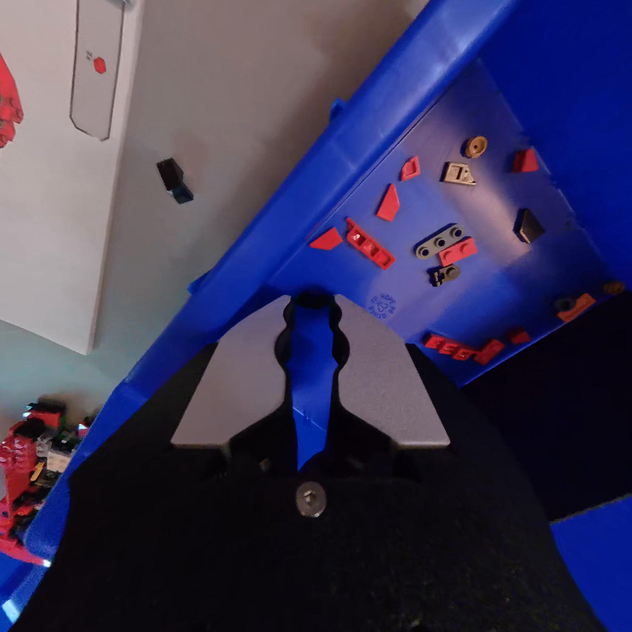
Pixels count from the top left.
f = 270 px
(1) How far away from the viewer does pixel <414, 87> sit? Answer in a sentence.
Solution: The distance from the camera to pixel <414, 87> comes out to 68 mm.
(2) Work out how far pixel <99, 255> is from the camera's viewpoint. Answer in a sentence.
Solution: The estimated depth of pixel <99, 255> from the camera is 145 mm.
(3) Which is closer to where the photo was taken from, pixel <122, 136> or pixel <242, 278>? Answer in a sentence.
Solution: Of pixel <122, 136> and pixel <242, 278>, the shallower in depth is pixel <242, 278>.
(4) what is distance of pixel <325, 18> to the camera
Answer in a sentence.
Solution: As far as I can tell, pixel <325, 18> is 100 mm from the camera.
